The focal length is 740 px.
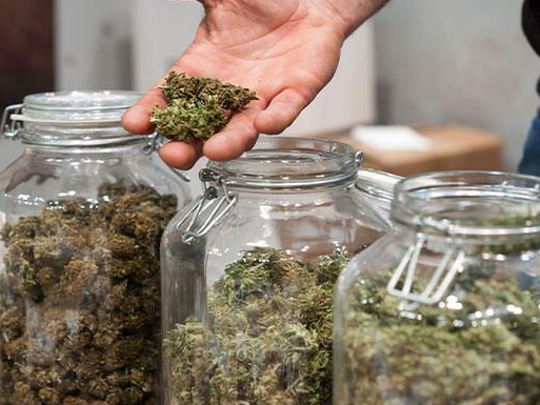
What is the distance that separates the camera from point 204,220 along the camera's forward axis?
83 cm

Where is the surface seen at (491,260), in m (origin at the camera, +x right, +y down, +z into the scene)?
(0.18, 0.05, 0.60)

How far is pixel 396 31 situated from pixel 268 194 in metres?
3.92

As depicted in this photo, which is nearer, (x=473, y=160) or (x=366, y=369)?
(x=366, y=369)

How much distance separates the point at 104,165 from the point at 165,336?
0.88 ft

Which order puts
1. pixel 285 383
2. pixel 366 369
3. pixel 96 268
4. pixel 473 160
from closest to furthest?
pixel 366 369
pixel 285 383
pixel 96 268
pixel 473 160

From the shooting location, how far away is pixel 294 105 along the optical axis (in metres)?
0.90

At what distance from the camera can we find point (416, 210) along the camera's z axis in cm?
63

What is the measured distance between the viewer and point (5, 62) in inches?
155

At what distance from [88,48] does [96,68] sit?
4.7 inches

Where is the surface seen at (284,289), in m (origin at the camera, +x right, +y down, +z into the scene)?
(0.01, 0.09, 0.75)

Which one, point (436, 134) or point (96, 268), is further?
point (436, 134)

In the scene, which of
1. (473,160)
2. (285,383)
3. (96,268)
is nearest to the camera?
(285,383)

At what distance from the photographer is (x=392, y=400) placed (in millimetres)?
607

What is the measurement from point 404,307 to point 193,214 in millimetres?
319

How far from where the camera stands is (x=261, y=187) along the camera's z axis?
791 mm

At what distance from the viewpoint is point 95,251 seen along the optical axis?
93cm

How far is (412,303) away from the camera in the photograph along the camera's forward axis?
0.60 m

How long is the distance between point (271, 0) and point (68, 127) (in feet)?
1.15

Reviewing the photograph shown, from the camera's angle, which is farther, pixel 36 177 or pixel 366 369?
pixel 36 177

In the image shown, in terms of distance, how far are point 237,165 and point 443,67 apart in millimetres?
3762

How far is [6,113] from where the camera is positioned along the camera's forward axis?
1.05 metres

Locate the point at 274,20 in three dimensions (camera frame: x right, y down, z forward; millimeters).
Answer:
(6, -271, 1093)
